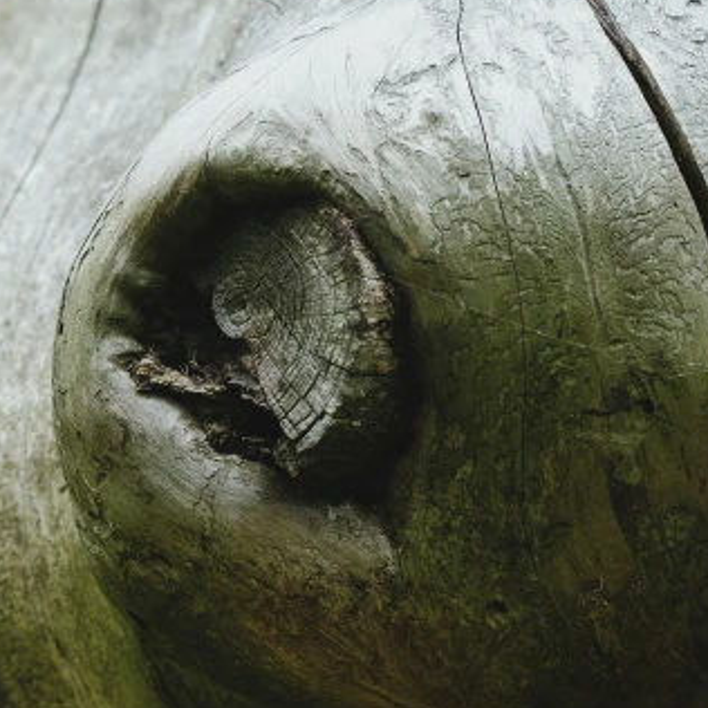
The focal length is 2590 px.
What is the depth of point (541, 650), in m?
0.43
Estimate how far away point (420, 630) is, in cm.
43.5
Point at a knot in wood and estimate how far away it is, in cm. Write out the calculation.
Pixel: (312, 334)
Endpoints: (276, 213), (352, 473)
Span in pixels = sqrt((352 - 276)^2 + (473 - 213)^2) = 271 px
True span: about 4.6 cm
Depth = focal length * true span / span in pixels = 2590 * 4.6 / 271 = 44.0 cm
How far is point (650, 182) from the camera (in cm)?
43.0
